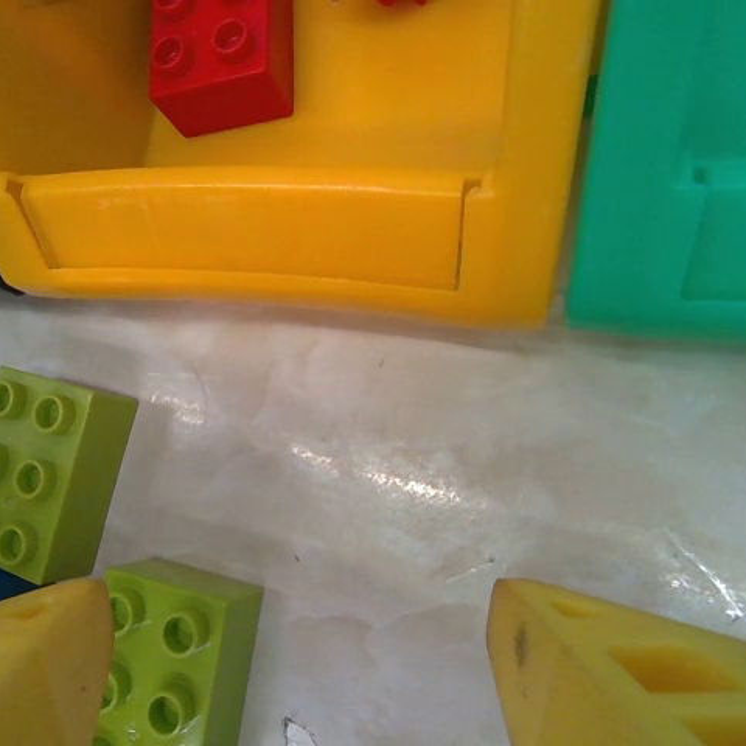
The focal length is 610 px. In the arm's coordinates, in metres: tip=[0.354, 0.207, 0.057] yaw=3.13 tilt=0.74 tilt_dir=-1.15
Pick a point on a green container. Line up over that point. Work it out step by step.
Green container: pixel (686, 171)
Going straight down, the gripper lands at: (375, 579)
Error right in the image: about 0.057 m
Error up in the image: about 0.059 m
Image right, in the arm's axes = (cos(yaw), sin(yaw)) = (cos(3.13), sin(3.13)) = (-1.000, 0.012)
Image up, in the arm's axes = (-sin(yaw), cos(yaw)) = (-0.012, -1.000)
Move = error right * image right + error up * image up = 0.057 * (-1.000, 0.012) + 0.059 * (-0.012, -1.000) = (-0.058, -0.058) m
Target = tip + move = (0.354, 0.207) + (-0.058, -0.058) = (0.296, 0.149) m
Length of the move = sqrt((-0.058)^2 + (-0.058)^2) = 0.082 m
Already lined up (within 0.02 m)? 0.082 >= 0.02, so no
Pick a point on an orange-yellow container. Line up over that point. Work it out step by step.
Orange-yellow container: pixel (266, 233)
Going straight down, the gripper lands at: (375, 579)
Error right in the image: about -0.009 m
Error up in the image: about 0.066 m
Image right, in the arm's axes = (cos(yaw), sin(yaw)) = (cos(3.13), sin(3.13)) = (-1.000, 0.012)
Image up, in the arm's axes = (-sin(yaw), cos(yaw)) = (-0.012, -1.000)
Move = error right * image right + error up * image up = -0.009 * (-1.000, 0.012) + 0.066 * (-0.012, -1.000) = (0.008, -0.066) m
Target = tip + move = (0.354, 0.207) + (0.008, -0.066) = (0.362, 0.141) m
Length of the move = sqrt(0.008^2 + (-0.066)^2) = 0.066 m
Already lined up (within 0.02 m)? 0.066 >= 0.02, so no
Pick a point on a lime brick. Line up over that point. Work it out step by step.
Lime brick: pixel (181, 645)
Going straight down, the gripper lands at: (375, 579)
Error right in the image: about -0.038 m
Error up in the image: about -0.012 m
Image right, in the arm's axes = (cos(yaw), sin(yaw)) = (cos(3.13), sin(3.13)) = (-1.000, 0.012)
Image up, in the arm's axes = (-sin(yaw), cos(yaw)) = (-0.012, -1.000)
Move = error right * image right + error up * image up = -0.038 * (-1.000, 0.012) + (-0.012) * (-0.012, -1.000) = (0.038, 0.012) m
Target = tip + move = (0.354, 0.207) + (0.038, 0.012) = (0.392, 0.219) m
Length of the move = sqrt(0.038^2 + 0.012^2) = 0.040 m
Already lined up (within 0.02 m)? 0.040 >= 0.02, so no
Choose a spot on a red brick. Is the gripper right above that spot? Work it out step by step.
Red brick: pixel (219, 62)
Going straight down, the gripper lands at: (375, 579)
Error right in the image: about -0.027 m
Error up in the image: about 0.121 m
Image right, in the arm's axes = (cos(yaw), sin(yaw)) = (cos(3.13), sin(3.13)) = (-1.000, 0.012)
Image up, in the arm's axes = (-sin(yaw), cos(yaw)) = (-0.012, -1.000)
Move = error right * image right + error up * image up = -0.027 * (-1.000, 0.012) + 0.121 * (-0.012, -1.000) = (0.026, -0.121) m
Target = tip + move = (0.354, 0.207) + (0.026, -0.121) = (0.380, 0.086) m
Length of the move = sqrt(0.026^2 + (-0.121)^2) = 0.124 m
Lined up (within 0.02 m)? 0.124 >= 0.02, so no
